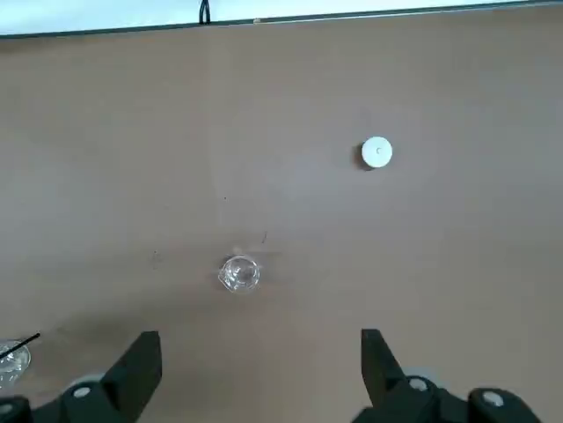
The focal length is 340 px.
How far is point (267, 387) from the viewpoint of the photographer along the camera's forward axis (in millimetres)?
608

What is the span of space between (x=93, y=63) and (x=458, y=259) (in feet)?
2.41

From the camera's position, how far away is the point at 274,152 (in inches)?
23.68

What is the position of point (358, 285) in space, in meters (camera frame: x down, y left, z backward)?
(0.130, -0.135, -0.608)

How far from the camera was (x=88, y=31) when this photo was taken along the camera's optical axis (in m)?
0.59

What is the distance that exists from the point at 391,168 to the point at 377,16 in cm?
27.2

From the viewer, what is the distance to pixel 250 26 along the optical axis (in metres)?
0.60

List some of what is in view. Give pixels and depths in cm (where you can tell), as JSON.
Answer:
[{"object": "beaker", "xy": [239, 274]}, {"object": "small white bottle", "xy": [377, 152], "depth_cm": 57.7}]

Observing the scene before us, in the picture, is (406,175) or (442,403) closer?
(442,403)

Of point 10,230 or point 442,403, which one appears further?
point 10,230

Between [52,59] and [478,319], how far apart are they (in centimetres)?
88.6

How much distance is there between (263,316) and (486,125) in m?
0.53

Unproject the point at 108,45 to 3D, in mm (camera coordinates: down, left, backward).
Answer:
(-294, 305, -593)

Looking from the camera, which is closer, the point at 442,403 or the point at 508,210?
the point at 442,403

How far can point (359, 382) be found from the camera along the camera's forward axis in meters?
0.61

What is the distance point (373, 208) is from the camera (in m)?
0.61

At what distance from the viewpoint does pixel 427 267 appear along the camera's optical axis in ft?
2.00

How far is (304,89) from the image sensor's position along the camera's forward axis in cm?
60.1
